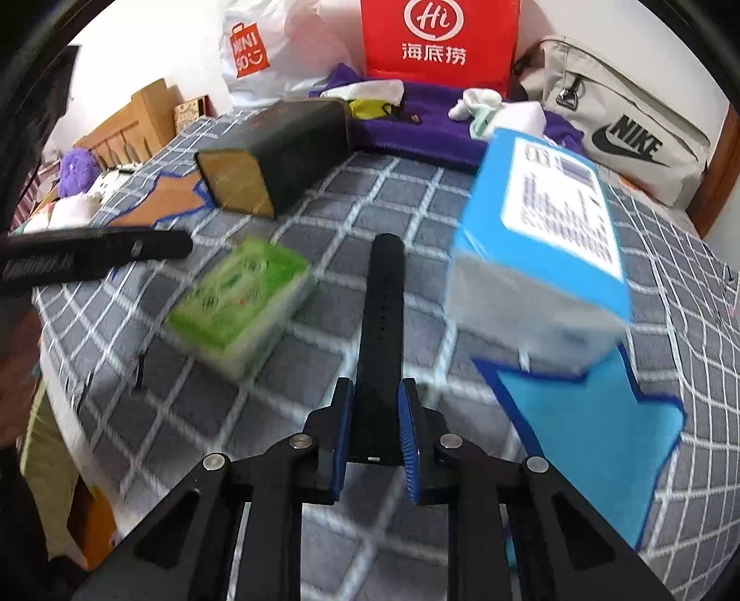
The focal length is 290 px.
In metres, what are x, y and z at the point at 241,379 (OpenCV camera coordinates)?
(-0.069, 0.033, 0.133)

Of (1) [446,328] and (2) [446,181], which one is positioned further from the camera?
(2) [446,181]

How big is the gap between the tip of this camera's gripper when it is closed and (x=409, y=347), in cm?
2.7

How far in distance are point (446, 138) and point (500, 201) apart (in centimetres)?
13.3

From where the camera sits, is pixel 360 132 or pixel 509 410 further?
pixel 360 132

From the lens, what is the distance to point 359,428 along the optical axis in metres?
0.12

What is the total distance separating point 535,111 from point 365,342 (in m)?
0.29

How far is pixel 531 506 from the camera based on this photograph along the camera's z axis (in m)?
0.05

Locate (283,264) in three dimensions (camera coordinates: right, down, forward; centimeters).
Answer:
(-5.0, -2.7, 14.7)

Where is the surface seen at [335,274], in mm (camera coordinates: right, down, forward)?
(-24, -23, 165)

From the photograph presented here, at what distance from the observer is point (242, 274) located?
14.0 cm

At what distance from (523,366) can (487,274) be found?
59 millimetres

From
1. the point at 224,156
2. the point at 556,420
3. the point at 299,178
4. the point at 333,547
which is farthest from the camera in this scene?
the point at 299,178

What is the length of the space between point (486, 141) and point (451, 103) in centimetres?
20.4

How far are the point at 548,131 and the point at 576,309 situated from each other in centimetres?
32.7

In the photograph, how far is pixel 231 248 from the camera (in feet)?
0.60

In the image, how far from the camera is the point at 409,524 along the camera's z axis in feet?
0.32

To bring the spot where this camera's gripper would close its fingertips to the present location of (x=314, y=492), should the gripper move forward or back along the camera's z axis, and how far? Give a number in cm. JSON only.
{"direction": "back", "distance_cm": 6.7}

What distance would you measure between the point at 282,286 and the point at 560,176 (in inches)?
6.80

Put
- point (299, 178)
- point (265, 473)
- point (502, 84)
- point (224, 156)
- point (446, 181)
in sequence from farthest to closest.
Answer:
point (502, 84) > point (446, 181) > point (299, 178) > point (224, 156) > point (265, 473)

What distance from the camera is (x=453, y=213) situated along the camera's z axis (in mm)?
195

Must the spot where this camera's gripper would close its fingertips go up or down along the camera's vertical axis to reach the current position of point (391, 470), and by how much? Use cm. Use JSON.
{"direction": "down", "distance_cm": 3.1}

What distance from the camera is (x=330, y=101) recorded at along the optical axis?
0.643 ft

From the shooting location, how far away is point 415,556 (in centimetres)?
8.8

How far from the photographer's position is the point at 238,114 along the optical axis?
366 mm

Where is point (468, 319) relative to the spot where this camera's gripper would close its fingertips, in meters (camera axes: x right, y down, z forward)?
(0.044, -0.034, 0.007)

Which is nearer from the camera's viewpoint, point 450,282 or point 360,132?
point 450,282
